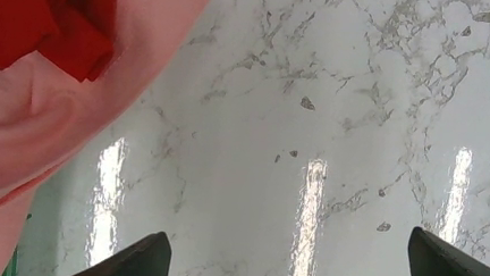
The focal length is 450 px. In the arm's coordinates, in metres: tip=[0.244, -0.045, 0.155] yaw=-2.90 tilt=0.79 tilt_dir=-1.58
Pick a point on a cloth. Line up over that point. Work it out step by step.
Cloth: at (22, 118)
Spot straight below the gripper: (236, 191)
Error right in the image ≈ -0.098 m
Error up in the image ≈ 0.044 m
Image right, in the arm's axes = (cos(yaw), sin(yaw)) = (cos(-2.90), sin(-2.90)) = (-0.971, -0.239)
Image up, in the arm's axes = (-sin(yaw), cos(yaw)) = (0.239, -0.971)
Move = error right × image right + error up × image up = -0.098 × (-0.971, -0.239) + 0.044 × (0.239, -0.971) = (0.106, -0.019) m
Target = tip + move = (0.244, -0.045) + (0.106, -0.019) = (0.350, -0.064) m
Distance to move = √(0.106² + (-0.019)²) = 0.108 m
Lined up already (within 0.02 m)? 0.108 ≥ 0.02, so no
